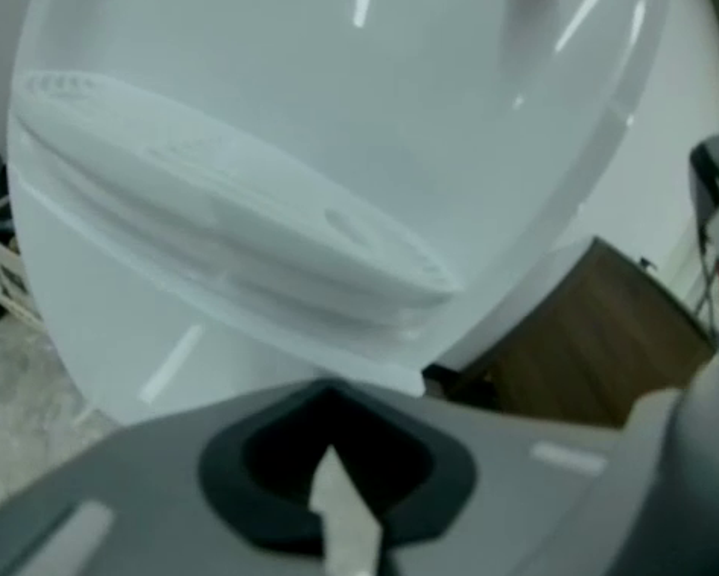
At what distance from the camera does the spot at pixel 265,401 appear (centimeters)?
8.3 cm

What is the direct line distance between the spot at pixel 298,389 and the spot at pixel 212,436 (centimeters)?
4.6 cm

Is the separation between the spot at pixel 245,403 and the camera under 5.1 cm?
No

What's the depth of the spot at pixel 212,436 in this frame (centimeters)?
5.4 cm

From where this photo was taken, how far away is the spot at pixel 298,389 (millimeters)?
97 mm

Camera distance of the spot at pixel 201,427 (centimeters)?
5.7 cm

